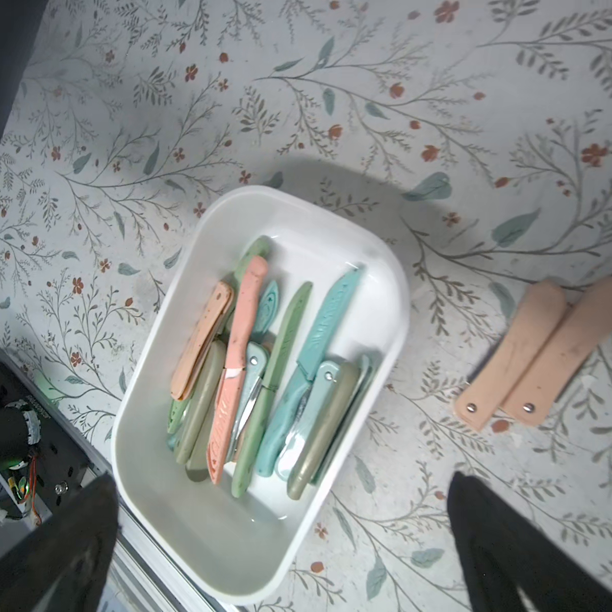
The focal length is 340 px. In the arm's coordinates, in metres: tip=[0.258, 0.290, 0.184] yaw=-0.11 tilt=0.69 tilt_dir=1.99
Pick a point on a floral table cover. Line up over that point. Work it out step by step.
Floral table cover: pixel (504, 105)
Where the gripper would land: (366, 417)
Error right in the picture ~ 0.089 m
Error up in the picture ~ 0.196 m
Picture right, in the arm's axes = (cos(yaw), sin(yaw)) = (cos(-0.11), sin(-0.11)) = (0.994, -0.110)
Picture up, in the arm's axes = (-sin(yaw), cos(yaw)) = (0.110, 0.994)
Move = error right * picture right + error up * picture up = 0.089 * (0.994, -0.110) + 0.196 * (0.110, 0.994) = (0.110, 0.185) m
Target = tip + move = (0.258, 0.290) + (0.110, 0.185) = (0.368, 0.475) m
Length of the move = sqrt(0.110**2 + 0.185**2) = 0.215 m
Lined up before the move (within 0.02 m)? 0.215 >= 0.02, so no
